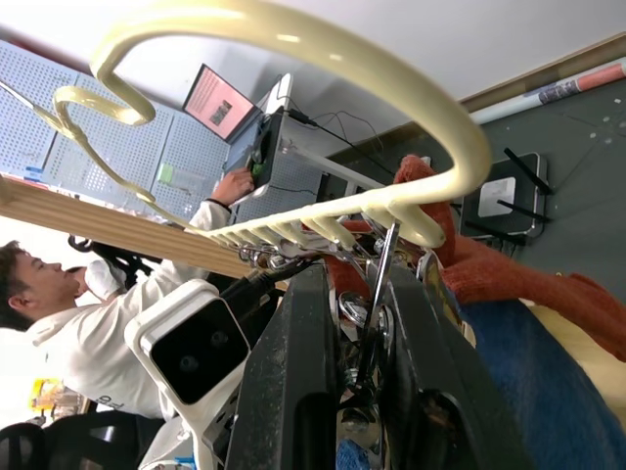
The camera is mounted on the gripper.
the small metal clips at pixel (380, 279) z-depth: 80 millimeters
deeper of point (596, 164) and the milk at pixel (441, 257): no milk in this image
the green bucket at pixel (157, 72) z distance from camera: not in this picture
